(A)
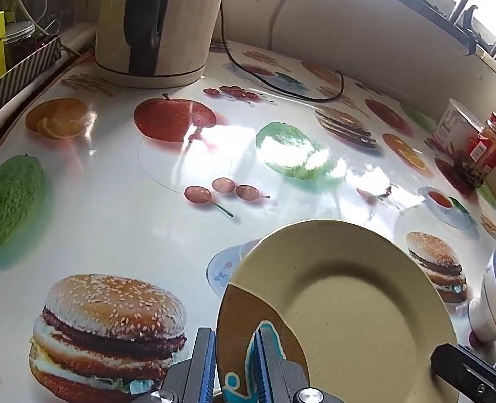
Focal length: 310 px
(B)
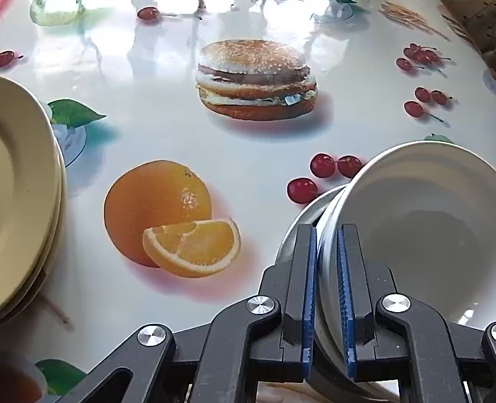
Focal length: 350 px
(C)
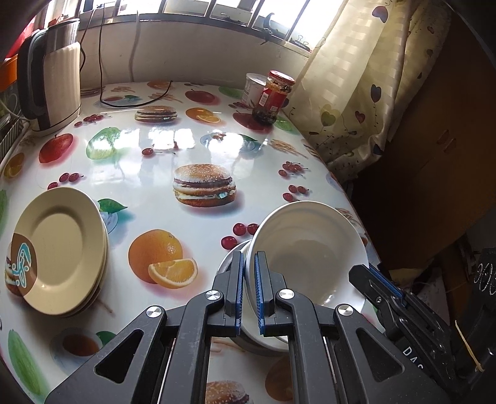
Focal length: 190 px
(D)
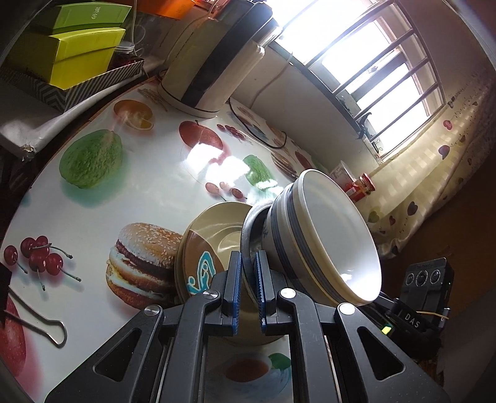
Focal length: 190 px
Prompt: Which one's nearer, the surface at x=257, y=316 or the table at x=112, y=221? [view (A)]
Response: surface at x=257, y=316

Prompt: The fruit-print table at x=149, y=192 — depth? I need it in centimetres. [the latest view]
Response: 18.2

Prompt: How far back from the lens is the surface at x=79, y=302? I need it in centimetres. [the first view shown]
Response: 15.9

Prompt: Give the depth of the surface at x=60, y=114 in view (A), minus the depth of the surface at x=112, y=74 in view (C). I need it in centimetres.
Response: -9.2

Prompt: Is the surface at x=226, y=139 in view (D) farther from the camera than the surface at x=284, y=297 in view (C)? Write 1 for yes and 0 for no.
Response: 1

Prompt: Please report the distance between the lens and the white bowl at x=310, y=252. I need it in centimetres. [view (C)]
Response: 16.1

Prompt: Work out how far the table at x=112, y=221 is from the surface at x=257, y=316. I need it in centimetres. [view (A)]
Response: 13.0

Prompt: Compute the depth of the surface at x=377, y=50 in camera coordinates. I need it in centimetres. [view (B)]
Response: 29.8

